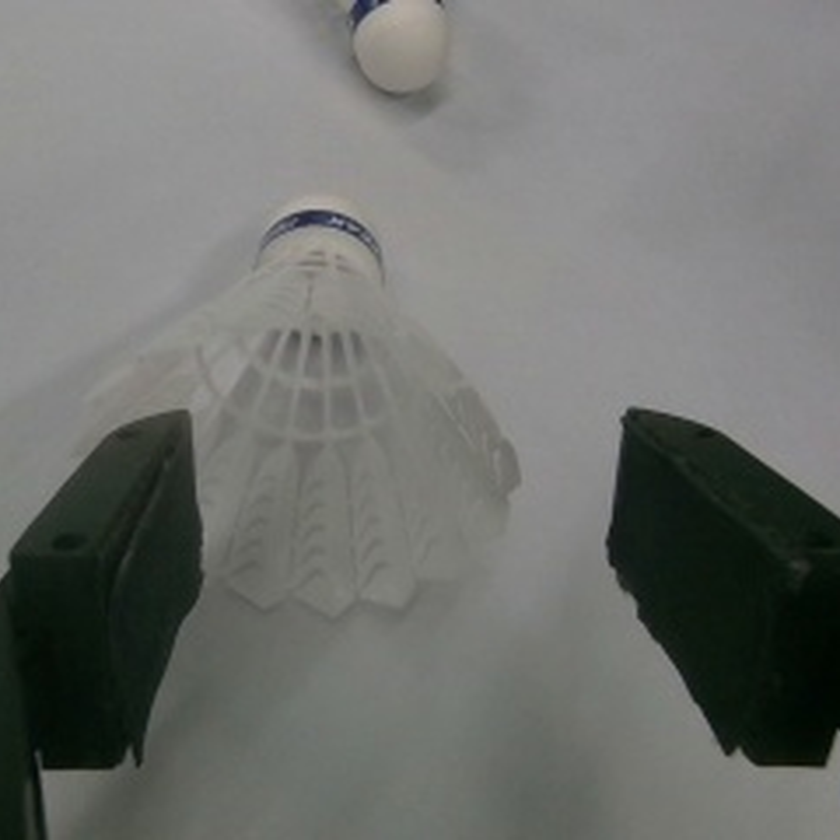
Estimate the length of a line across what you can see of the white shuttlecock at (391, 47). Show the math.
Real size ≈ 2.4 cm
Opposite edges: (355, 47), (446, 47)
Apparent size = 446 - 355 = 91 px
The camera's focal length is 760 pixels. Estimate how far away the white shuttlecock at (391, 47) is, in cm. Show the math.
Depth = focal length * real size / apparent size = 760 * 2.4 / 91 = 20.0 cm
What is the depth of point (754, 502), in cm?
7.5
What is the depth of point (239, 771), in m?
0.12
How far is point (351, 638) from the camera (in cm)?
13.4
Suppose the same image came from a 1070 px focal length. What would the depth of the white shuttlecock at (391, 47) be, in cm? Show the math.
Depth = focal length * real size / apparent size = 1070 * 2.4 / 91 = 28.2 cm
